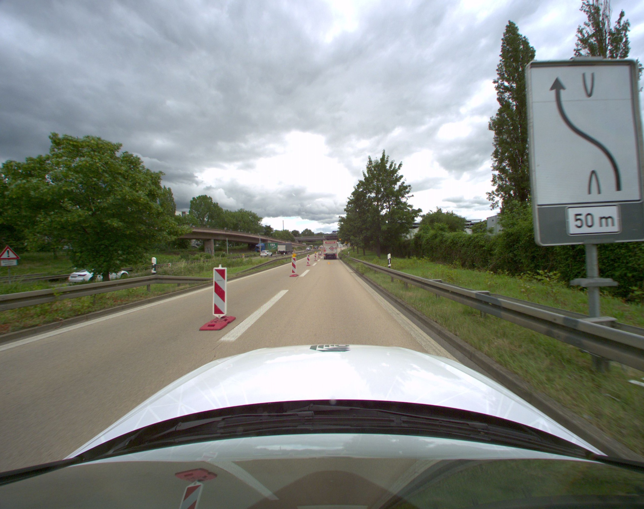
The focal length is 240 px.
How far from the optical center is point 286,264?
3108cm

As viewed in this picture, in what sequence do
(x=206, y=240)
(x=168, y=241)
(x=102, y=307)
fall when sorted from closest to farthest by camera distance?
(x=102, y=307) → (x=168, y=241) → (x=206, y=240)

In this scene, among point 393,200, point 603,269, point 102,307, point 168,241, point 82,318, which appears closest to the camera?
point 82,318

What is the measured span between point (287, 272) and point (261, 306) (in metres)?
11.8

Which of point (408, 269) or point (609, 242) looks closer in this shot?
point (609, 242)

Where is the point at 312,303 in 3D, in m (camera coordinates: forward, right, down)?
(7.44, -0.43, 1.54)

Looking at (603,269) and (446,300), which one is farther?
(603,269)

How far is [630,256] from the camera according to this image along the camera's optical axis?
6.83 metres

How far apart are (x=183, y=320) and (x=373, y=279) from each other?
8.55 m

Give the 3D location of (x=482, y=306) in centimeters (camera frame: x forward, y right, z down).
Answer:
(406, 263, 89)

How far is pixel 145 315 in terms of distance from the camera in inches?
249

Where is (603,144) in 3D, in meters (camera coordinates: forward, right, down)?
(2.74, 3.15, -1.22)

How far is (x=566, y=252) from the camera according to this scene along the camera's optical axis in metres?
8.75

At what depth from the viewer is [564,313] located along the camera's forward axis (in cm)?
453

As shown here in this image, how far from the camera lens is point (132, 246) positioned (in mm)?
12939

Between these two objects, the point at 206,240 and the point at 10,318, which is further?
the point at 206,240

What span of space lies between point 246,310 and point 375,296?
14.3ft

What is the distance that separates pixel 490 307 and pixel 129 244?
1559 centimetres

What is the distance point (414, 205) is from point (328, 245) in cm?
1766

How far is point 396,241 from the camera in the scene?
118 feet

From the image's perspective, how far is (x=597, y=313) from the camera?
4705 millimetres

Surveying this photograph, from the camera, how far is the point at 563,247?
29.0 ft

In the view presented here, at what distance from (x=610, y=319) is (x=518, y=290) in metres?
2.08
